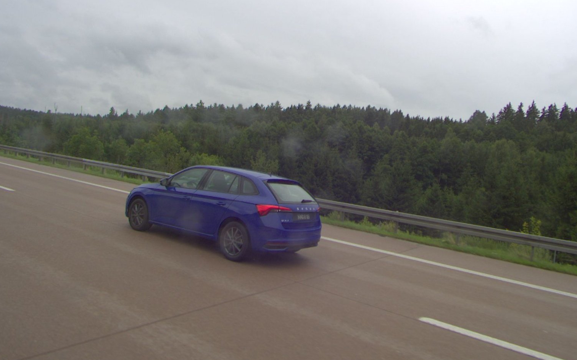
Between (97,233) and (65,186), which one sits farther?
(65,186)

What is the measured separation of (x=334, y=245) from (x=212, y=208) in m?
2.35

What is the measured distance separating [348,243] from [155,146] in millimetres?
66348

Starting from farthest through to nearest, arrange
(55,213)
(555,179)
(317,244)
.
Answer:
1. (555,179)
2. (55,213)
3. (317,244)

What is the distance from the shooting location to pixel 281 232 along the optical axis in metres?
5.62

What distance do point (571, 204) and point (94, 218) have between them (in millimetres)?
45359

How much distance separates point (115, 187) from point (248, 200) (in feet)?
39.7

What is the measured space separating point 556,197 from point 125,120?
3098 inches

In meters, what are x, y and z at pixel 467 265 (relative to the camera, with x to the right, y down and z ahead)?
(4.07, 1.88, 8.27)

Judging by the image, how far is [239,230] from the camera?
6133mm

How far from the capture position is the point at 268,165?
62.0 m

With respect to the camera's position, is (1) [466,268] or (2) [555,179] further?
(2) [555,179]

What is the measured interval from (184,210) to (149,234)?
41.5 inches

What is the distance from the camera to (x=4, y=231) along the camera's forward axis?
645cm

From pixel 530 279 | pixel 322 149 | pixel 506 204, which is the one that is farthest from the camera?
pixel 322 149

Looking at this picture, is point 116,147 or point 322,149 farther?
point 116,147

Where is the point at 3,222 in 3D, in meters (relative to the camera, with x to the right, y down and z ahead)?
(-4.96, 0.72, 7.06)

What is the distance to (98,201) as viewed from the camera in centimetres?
1147

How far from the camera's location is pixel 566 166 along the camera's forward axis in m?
39.9

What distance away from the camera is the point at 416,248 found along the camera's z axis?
989 cm

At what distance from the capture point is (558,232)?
3701 centimetres

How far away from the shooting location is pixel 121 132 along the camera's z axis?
8248 centimetres

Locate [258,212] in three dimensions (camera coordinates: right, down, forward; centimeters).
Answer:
(-46, 48, 593)
